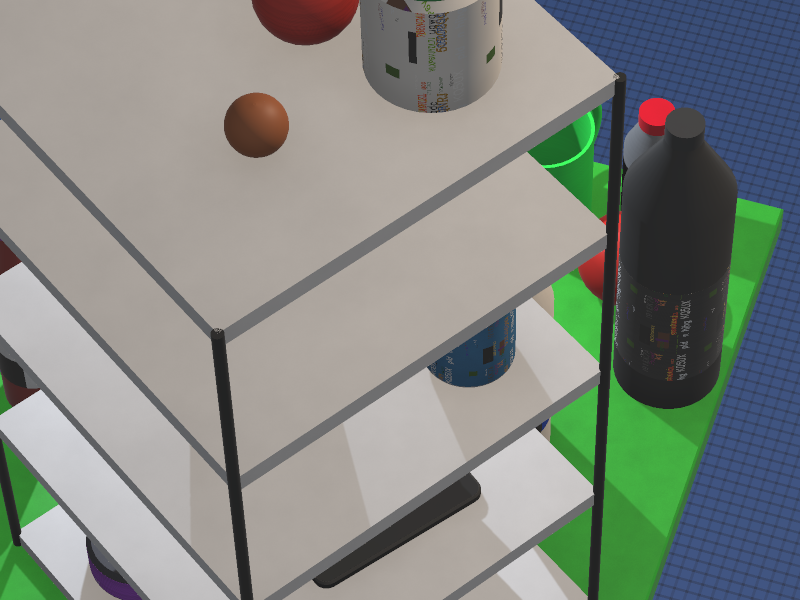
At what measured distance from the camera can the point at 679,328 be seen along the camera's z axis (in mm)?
2549

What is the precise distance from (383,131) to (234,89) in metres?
0.099

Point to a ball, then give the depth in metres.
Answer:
(256, 125), 1.950 metres

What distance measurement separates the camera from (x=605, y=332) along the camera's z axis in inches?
87.49

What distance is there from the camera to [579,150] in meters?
2.734

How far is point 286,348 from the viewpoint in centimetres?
208.6

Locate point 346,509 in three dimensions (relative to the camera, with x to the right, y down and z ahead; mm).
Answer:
(-36, 142, 2197)

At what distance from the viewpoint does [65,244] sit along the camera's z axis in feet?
7.024

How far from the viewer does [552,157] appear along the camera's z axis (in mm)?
2765

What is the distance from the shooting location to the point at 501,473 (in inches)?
94.45

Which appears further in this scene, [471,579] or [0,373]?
[0,373]

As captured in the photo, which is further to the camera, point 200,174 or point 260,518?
point 260,518

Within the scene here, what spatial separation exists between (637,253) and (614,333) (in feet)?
0.658

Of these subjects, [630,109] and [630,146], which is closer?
[630,146]

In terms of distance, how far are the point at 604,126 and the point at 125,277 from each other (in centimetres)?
173.6

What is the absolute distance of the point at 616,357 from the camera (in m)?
2.637

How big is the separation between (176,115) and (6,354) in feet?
2.068

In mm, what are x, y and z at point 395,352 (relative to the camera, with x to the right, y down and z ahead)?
(-3, 34, 2083)
